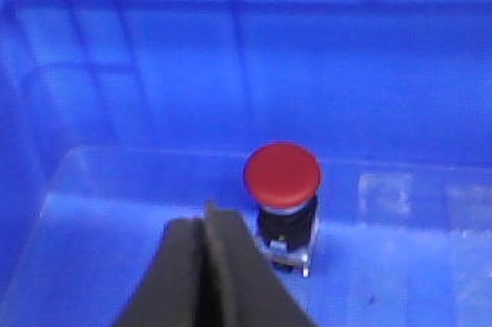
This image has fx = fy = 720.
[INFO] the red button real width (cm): 4
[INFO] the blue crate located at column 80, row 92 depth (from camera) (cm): 44
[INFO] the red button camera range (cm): 36
